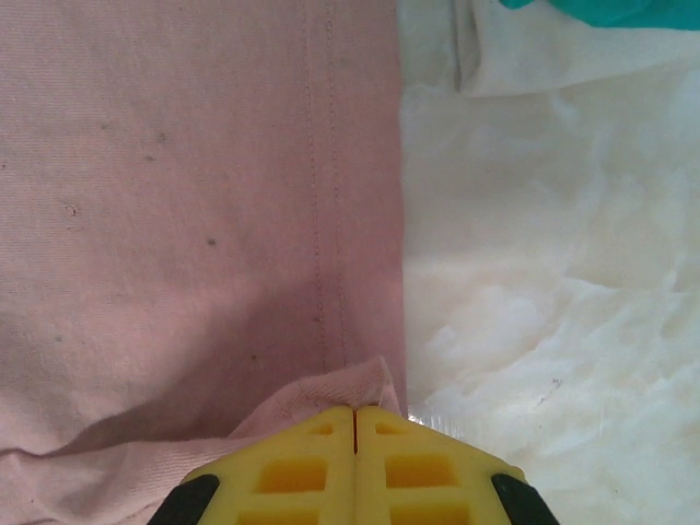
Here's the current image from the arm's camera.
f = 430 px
Q: Depth to pixel x=470, y=90, please. A rough figure will do.
A: Looks like 13 cm.
Q: Length of the straight line joining pixel x=553, y=273 and pixel x=470, y=90? A rough figure will do.
A: Just about 7 cm.
Q: Let me know the depth of pixel x=333, y=240. A rough figure will do.
A: 13 cm, roughly.
Q: Could you check which is nearer to the camera, pixel x=218, y=315 or pixel x=558, y=466?
A: It's pixel x=218, y=315.
Q: Tell me how far into the scene pixel x=225, y=339 sits, measured from the camera. A rough figure will do.
A: It's 13 cm away.
Q: Say how far pixel x=218, y=315 is from pixel x=333, y=240. A rough figure will do.
A: Best guess: 4 cm.
Q: Give me the range from the camera to pixel x=26, y=113. A rough figure will do.
A: Somewhere near 11 cm.
